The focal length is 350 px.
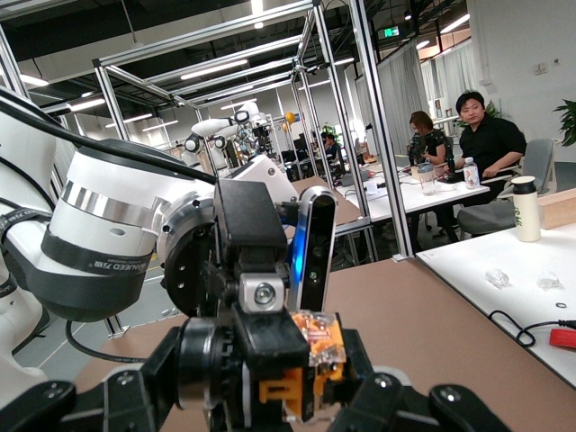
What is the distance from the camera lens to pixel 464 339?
777 millimetres

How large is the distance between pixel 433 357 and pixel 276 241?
0.74m

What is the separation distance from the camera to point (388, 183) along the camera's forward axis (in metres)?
1.28

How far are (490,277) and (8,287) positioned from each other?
112.8 cm

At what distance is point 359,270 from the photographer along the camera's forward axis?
50.68 inches

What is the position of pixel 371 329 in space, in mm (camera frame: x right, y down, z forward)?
(212, 295, 912)

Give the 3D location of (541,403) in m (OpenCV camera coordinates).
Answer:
(0.422, 0.313, 0.581)

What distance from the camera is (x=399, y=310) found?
961 mm

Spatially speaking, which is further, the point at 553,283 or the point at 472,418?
the point at 553,283

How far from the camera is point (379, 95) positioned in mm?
1201

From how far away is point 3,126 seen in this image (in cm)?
37.5

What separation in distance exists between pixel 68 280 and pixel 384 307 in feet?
2.85

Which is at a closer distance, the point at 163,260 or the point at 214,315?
the point at 214,315

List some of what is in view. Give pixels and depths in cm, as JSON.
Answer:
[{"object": "switch", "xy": [329, 347], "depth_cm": 12.8}]

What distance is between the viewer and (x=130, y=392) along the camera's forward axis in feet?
0.35

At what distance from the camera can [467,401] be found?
9.9 centimetres

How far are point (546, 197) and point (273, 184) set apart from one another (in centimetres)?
141.0

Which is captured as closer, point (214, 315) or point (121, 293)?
point (214, 315)
